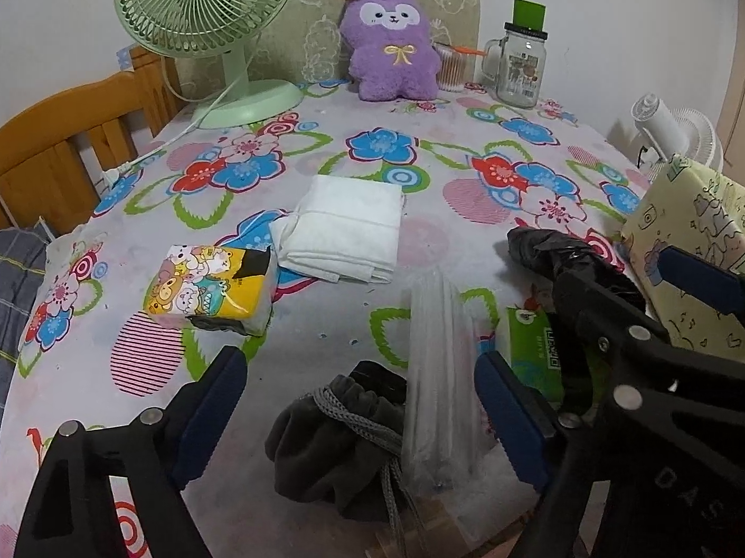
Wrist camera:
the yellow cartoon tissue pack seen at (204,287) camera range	16 cm
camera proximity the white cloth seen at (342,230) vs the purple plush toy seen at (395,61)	the white cloth
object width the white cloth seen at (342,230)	8 cm
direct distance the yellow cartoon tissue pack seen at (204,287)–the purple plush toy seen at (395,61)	40 cm
